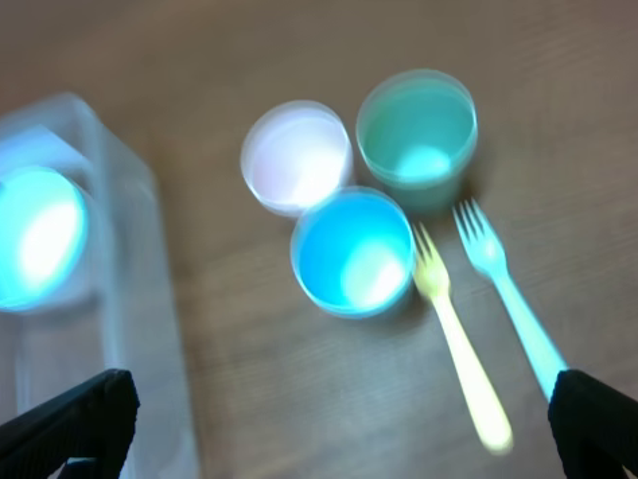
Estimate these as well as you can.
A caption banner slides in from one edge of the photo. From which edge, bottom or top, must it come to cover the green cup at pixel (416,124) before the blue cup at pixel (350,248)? top
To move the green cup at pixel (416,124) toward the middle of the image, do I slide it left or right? left
